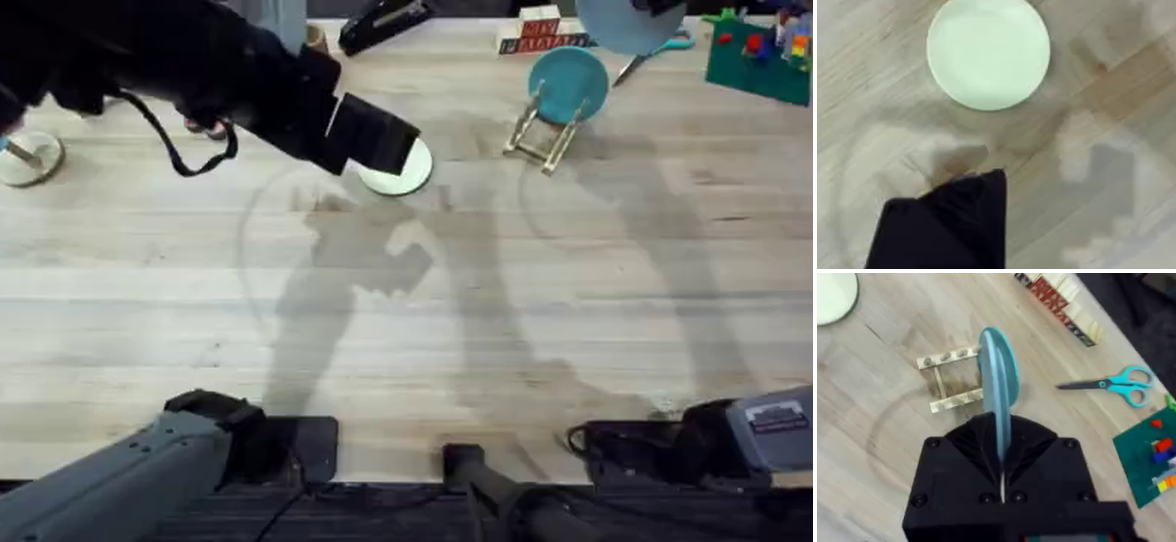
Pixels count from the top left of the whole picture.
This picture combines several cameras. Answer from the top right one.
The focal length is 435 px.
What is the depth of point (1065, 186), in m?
0.42
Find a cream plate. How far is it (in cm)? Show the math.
Pixel: (988, 49)
Opposite edges: (926, 48), (1051, 48)
Apparent span = 1051 - 926 = 125 px
True span: about 11.6 cm
Depth = focal length * true span / apparent span = 435 * 11.6 / 125 = 40.4 cm
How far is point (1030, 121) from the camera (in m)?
0.42
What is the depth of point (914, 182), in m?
0.41
